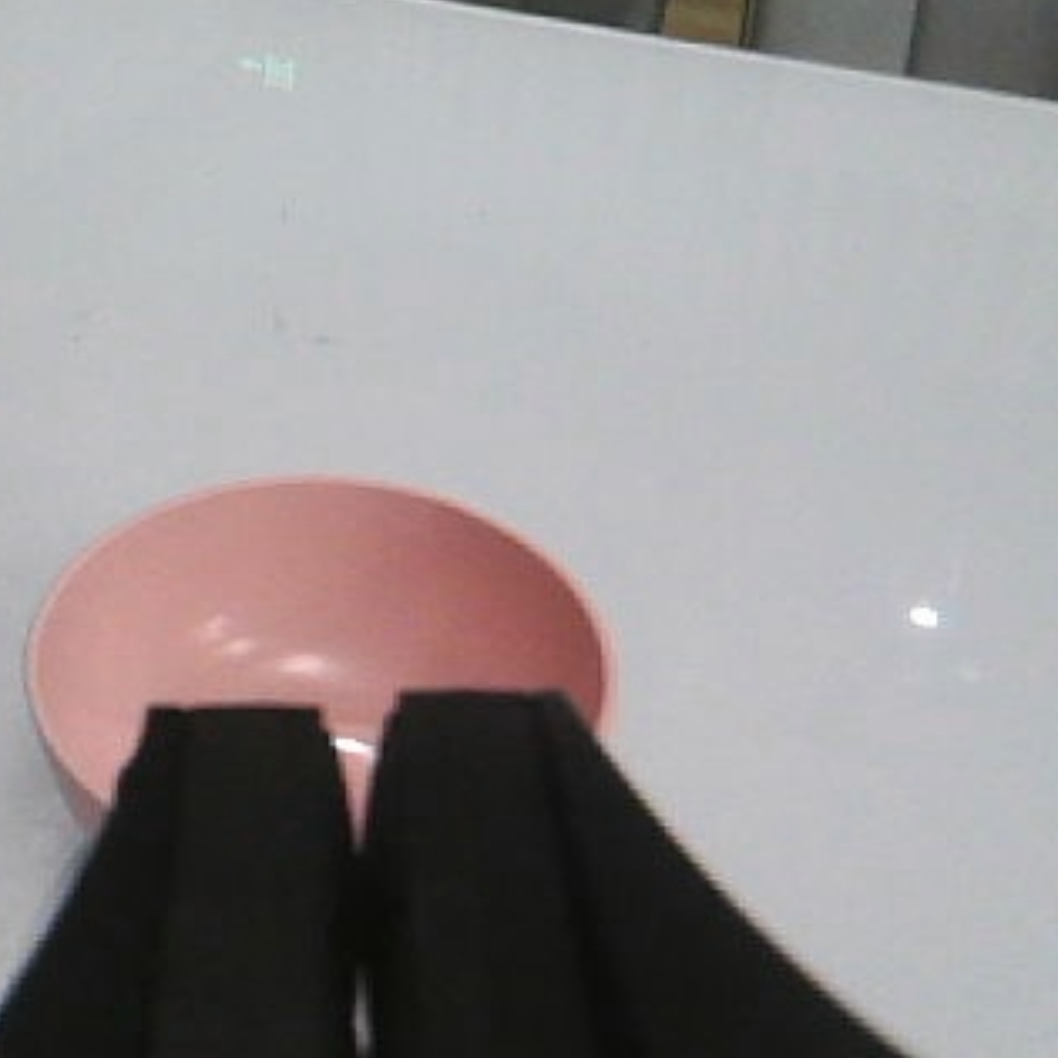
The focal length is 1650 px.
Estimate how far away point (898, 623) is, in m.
0.485
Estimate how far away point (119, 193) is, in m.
0.717
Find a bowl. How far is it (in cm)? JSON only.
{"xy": [334, 596], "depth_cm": 44.0}
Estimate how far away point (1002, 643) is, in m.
0.480
